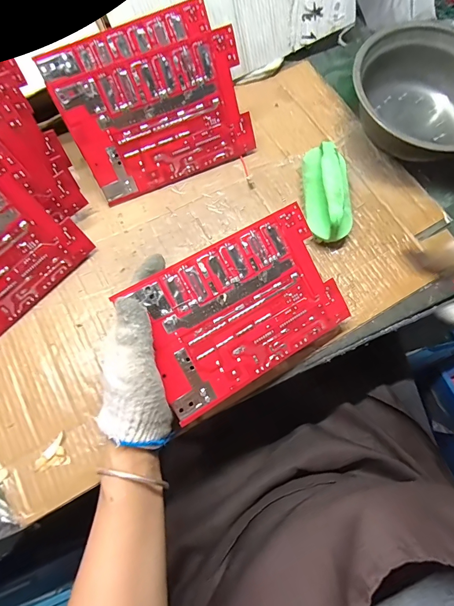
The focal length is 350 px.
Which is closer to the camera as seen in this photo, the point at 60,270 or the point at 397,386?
the point at 60,270

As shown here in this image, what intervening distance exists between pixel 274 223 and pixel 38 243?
0.238 meters

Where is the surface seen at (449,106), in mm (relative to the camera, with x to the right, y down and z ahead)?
(297, -262, 461)

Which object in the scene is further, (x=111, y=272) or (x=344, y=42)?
(x=344, y=42)

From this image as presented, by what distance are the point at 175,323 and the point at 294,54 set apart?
17.60 inches

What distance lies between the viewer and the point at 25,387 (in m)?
0.346

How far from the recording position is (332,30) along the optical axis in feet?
1.596

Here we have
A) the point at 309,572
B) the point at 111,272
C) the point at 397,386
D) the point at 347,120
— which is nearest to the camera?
the point at 309,572

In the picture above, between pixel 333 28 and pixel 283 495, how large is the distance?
61.6 centimetres

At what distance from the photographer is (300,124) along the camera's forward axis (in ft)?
1.514

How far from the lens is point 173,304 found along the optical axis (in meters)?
0.304

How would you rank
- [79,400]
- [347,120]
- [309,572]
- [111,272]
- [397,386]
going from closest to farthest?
[309,572] → [79,400] → [111,272] → [347,120] → [397,386]

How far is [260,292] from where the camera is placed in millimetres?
327

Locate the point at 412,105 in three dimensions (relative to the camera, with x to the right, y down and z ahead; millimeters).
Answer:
(255, -271, 475)

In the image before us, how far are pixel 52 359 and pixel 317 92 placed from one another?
1.574 feet

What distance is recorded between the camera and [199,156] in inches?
16.60

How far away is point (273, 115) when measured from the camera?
1.527ft

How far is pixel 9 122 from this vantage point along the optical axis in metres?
0.315

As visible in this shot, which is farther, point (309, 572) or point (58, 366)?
point (58, 366)

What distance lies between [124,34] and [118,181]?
0.500 ft

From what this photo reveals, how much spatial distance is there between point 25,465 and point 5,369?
0.316 ft

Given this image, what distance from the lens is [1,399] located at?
341mm

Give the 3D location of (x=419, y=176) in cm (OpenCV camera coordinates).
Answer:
(24.5, -16.1, 43.9)
